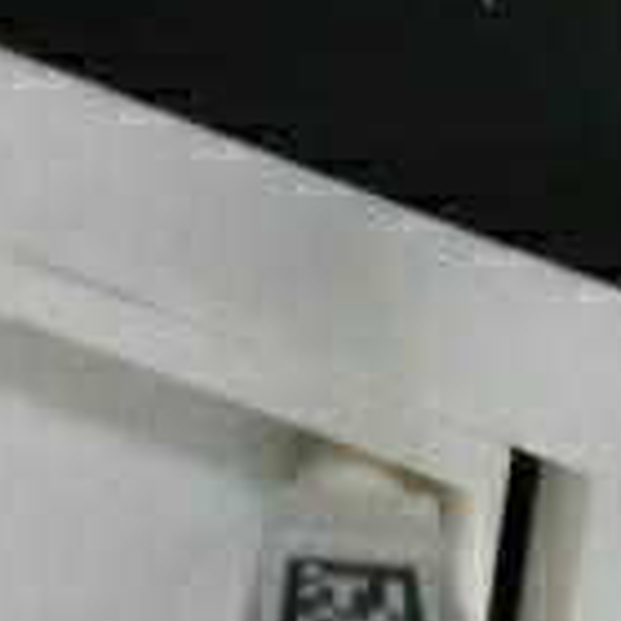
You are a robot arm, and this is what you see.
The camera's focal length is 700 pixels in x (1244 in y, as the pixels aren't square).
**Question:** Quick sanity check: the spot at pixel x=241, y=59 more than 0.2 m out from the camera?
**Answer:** No

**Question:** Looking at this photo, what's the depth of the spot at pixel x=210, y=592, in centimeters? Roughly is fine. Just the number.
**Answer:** 16

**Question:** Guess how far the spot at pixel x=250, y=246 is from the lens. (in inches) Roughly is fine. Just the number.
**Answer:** 5

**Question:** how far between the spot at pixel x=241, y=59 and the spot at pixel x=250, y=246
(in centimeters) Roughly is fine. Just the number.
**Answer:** 4

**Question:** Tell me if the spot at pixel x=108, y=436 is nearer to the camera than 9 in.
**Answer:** Yes

